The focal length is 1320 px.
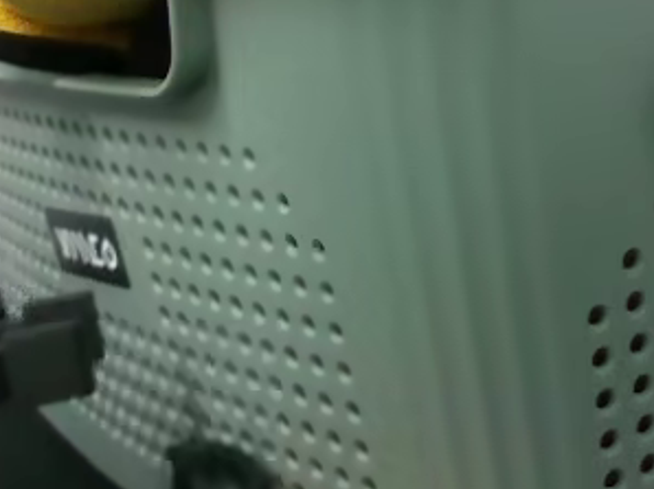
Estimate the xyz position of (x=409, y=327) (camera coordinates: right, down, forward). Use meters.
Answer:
(0.018, 0.018, 0.292)

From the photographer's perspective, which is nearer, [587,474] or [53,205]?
[587,474]

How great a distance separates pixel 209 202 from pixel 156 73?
1.38 inches

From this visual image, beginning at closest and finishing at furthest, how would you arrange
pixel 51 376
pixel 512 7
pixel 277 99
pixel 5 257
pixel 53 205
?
pixel 512 7
pixel 277 99
pixel 51 376
pixel 53 205
pixel 5 257

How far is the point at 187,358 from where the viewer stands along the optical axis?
38.2 cm

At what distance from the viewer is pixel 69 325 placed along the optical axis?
339mm

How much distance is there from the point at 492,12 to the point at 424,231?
50 mm

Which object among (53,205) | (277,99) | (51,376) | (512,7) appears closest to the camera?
(512,7)

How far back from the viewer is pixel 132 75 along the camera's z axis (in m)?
0.348

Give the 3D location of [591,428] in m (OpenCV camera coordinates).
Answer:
(0.060, 0.042, 0.298)

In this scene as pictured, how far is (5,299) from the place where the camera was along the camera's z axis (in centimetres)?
54.9

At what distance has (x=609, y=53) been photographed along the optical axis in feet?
0.880

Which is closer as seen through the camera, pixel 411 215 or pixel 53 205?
pixel 411 215

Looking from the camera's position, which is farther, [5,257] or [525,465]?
[5,257]

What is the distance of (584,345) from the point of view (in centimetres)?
29.0

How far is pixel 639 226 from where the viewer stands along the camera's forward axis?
0.942 feet

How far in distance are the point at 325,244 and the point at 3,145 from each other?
0.651ft

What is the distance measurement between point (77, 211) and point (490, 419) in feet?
0.564

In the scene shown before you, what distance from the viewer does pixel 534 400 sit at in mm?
291

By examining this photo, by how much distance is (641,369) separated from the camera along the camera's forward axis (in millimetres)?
300

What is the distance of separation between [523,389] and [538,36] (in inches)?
3.11

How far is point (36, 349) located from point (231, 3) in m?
0.104

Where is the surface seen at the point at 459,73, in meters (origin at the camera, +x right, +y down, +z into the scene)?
(0.026, -0.034, 0.261)
